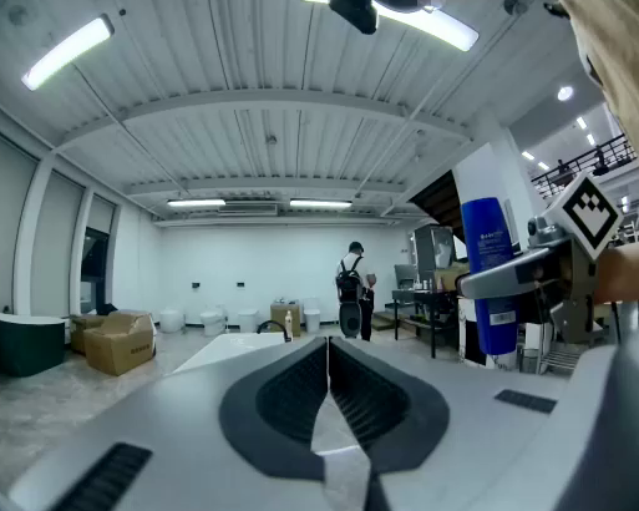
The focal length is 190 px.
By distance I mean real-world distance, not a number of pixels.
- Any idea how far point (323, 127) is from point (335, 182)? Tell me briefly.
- Best guess: 1.2 meters.
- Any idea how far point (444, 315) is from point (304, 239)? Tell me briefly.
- Best guess: 3.4 meters.
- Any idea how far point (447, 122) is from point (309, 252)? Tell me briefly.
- Best guess: 3.7 meters.
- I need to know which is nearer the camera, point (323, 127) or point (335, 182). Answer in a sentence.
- That's point (323, 127).
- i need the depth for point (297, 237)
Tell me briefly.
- Roughly 4.6 meters.
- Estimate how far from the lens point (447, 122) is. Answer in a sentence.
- I'd estimate 1.7 meters.
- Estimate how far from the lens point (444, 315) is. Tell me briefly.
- 2.6 meters or so.
